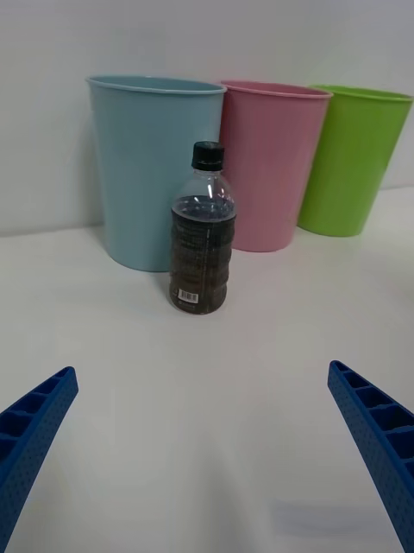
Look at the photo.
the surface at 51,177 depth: 0.495 metres
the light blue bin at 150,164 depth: 0.381 metres
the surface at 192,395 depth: 0.293 metres
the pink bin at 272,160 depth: 0.450 metres
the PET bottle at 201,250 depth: 0.346 metres
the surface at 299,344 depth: 0.357 metres
